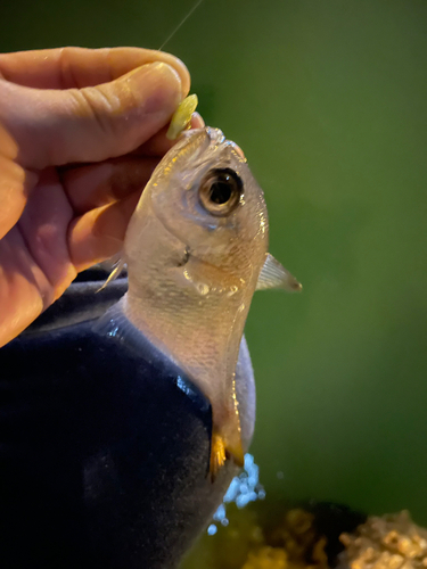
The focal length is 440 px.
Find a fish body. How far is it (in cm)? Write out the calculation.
Position in the image: (199, 271)
Edges: (193, 131), (213, 476)
Apparent size = sqrt((213 - 193)**2 + (476 - 131)**2) = 346 px
True size ~ 10.4 cm
Distance from the camera = focal length * true size / apparent size = 440 * 10.4 / 346 = 13.2 cm
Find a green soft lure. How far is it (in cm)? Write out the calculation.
Position in the image: (182, 117)
Edges: (169, 139), (195, 95)
Apparent size = sqrt((195 - 169)**2 + (139 - 95)**2) = 51 px
True size ~ 1.6 cm
Distance from the camera = focal length * true size / apparent size = 440 * 1.6 / 51 = 13.8 cm
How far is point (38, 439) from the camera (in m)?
0.163
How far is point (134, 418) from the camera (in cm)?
18.2
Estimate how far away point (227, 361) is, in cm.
13.8
